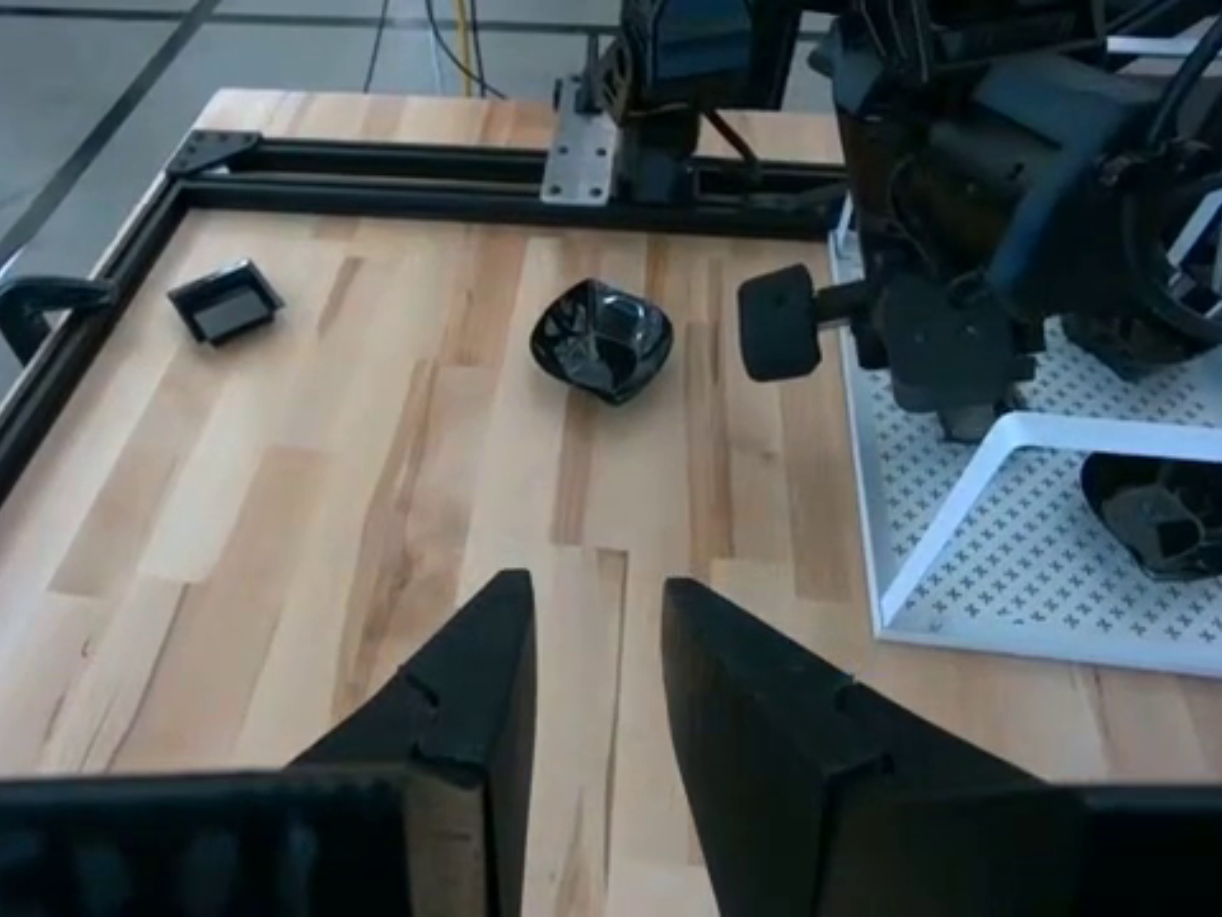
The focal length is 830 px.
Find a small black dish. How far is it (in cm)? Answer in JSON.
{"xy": [602, 340], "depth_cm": 51.3}
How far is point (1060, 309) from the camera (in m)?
0.291
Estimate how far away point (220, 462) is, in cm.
48.9
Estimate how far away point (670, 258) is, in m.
0.595
